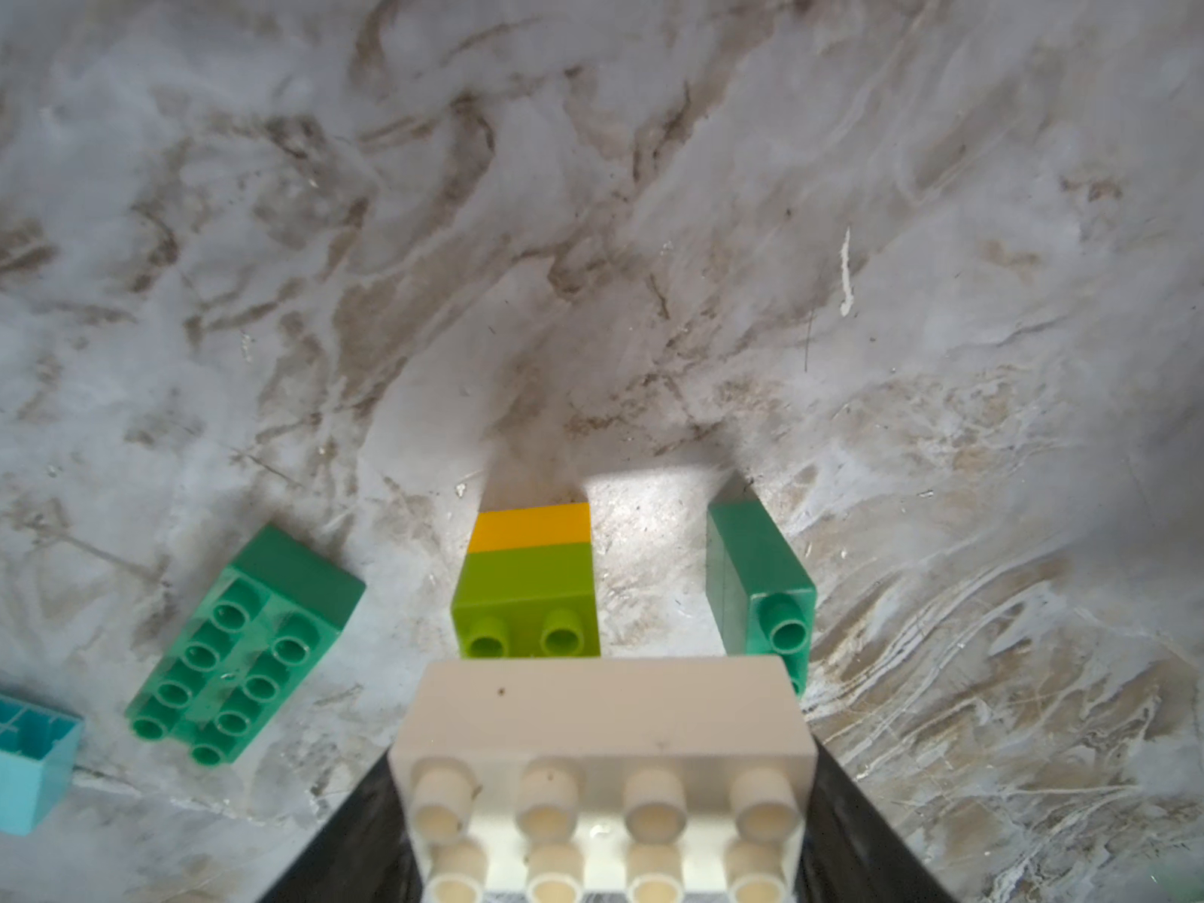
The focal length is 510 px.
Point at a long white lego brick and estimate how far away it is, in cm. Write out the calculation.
Position in the image: (582, 776)
Opposite edges: (395, 779), (812, 779)
Span in pixels = 812 - 395 = 417 px
True span ≈ 6.2 cm
Distance from the camera = focal length × true span / span in pixels = 510 × 6.2 / 417 = 7.6 cm
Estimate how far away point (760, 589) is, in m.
0.113
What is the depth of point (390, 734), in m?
0.175
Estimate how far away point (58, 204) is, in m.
0.108
